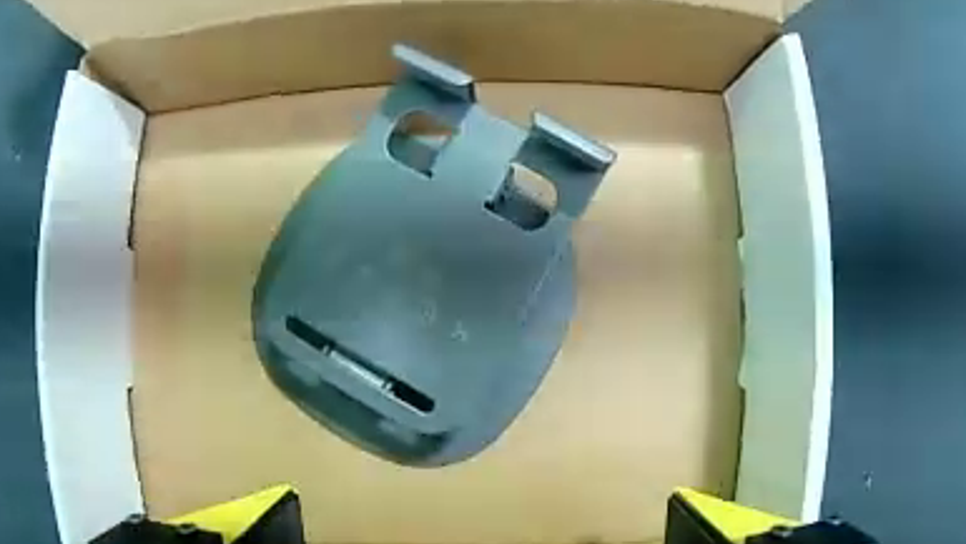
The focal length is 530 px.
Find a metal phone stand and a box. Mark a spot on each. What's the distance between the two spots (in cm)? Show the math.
Metal phone stand: pixel (415, 309), depth ≈ 12.3 cm
Box: pixel (89, 309), depth ≈ 12.6 cm
Offset in the image plane ≈ 10.2 cm
Depth offset = 12.6 - 12.3 = 0.3 cm
Straight-line distance = sqrt(offset in the image plane^2 + depth offset^2) = sqrt(10.2^2 + 0.3^2) = 10.2 cm
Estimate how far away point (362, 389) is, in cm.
12.3
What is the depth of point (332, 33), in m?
0.117
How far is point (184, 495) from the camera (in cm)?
13.9
